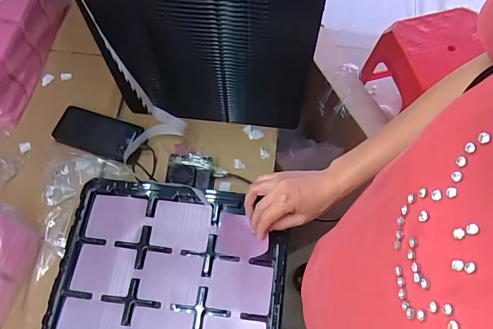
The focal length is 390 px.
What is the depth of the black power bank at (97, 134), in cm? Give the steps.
Edges: (58, 121), (129, 144)
Actual size ≈ 13.7 cm
Size in pixels = √((129 − 58)² + (144 − 121)²) = 75 px
Depth = focal length × actual size ÷ size in pixels = 390 × 13.7 ÷ 75 = 71.2 cm
